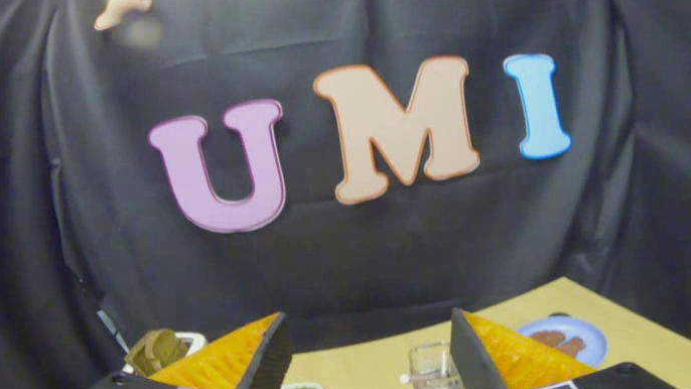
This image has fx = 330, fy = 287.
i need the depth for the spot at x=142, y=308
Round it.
0.70 metres
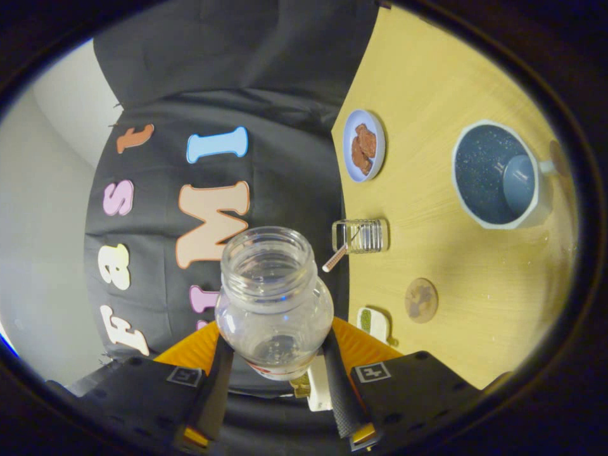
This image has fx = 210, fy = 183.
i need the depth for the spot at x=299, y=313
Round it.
0.09 metres
